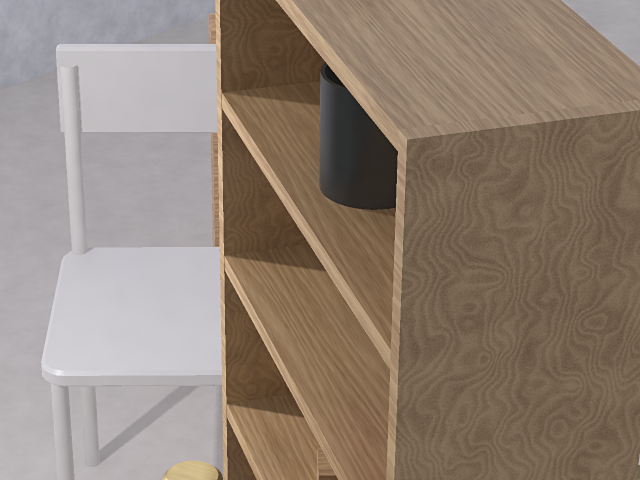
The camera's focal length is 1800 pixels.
Prompt: If I'm looking through this camera, how far away is the point at (514,78)? Round it. Use a full sentence.
Response: Relative to the camera, the point at (514,78) sits at a depth of 1.1 m.

Prompt: distance camera the point at (199,475)
Round it. Use a full sentence.
Response: The camera sees the point at (199,475) at a depth of 1.6 m.

Prompt: For the point at (212,425) and the point at (209,465), whose distance to the camera is larger? Use a full sentence.
Response: In this photo, of the point at (212,425) and the point at (209,465), the more distant one is the point at (212,425).

Prompt: Give the depth of the point at (55,25) relative to the camera. Round it. Use a full sentence.
Response: The point at (55,25) lies at roughly 5.0 m from the camera.

Prompt: Tell me the distance from the viewpoint to the point at (241,458). Round it. Use a full sentence.
Response: The range from the camera to the point at (241,458) is 1.6 m.

Prompt: Compute the depth of the point at (209,479) in camera coordinates. Round it. Use a full sentence.
Response: Judging by eye, the point at (209,479) is 1.6 m from the camera.

Prompt: If you stretched a string from the point at (55,25) straight to the point at (199,475), how long would it be? Round it. Use a full sentence.
Response: Taking depth into account, the point at (55,25) and the point at (199,475) are 3.6 m apart.

